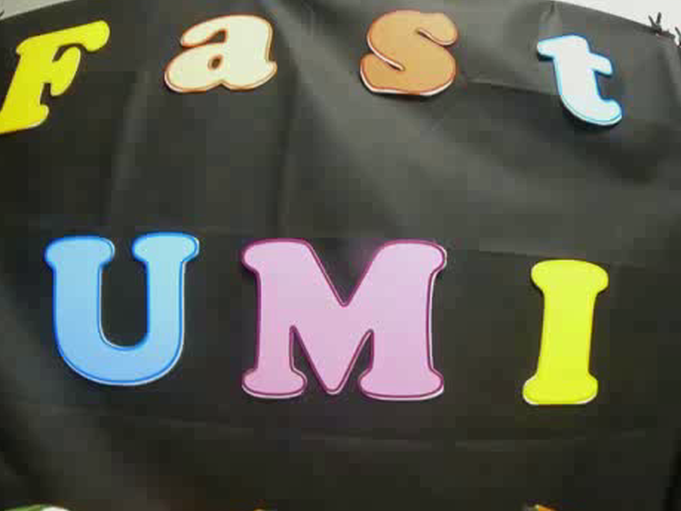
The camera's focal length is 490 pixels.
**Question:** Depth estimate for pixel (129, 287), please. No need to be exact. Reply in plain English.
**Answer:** 85 cm from the camera.

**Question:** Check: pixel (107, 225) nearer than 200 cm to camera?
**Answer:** Yes.

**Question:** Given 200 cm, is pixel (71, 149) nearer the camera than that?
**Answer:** Yes.

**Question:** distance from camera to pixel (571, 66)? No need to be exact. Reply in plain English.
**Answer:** Roughly 92 cm from the viewpoint.

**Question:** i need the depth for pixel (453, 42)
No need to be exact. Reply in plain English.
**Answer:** It's roughly 93 cm from the lens.

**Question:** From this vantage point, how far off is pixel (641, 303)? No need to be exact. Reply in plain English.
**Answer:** Somewhere near 82 cm.

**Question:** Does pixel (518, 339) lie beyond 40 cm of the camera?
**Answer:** Yes.

